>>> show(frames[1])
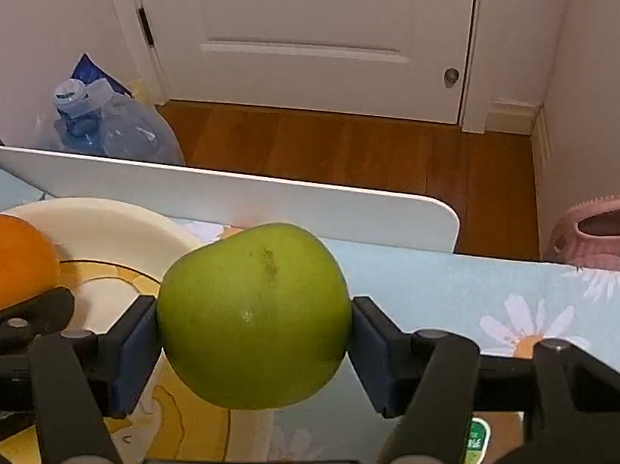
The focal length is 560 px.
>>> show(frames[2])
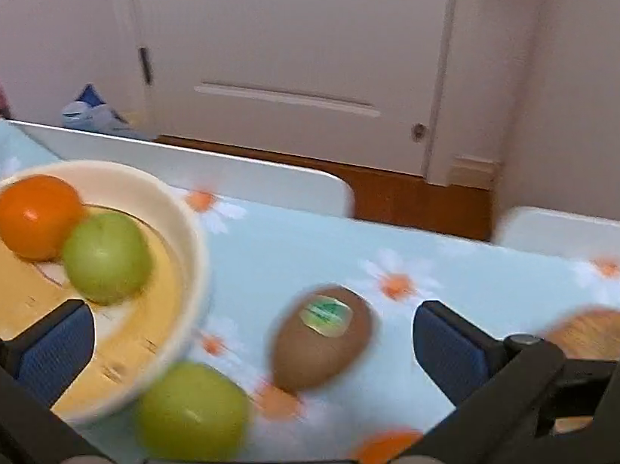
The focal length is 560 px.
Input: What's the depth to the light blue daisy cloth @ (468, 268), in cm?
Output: Approximately 33.3 cm
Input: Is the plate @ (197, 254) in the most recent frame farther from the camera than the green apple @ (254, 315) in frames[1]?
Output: Yes
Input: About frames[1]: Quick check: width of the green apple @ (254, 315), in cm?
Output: Approximately 4.4 cm
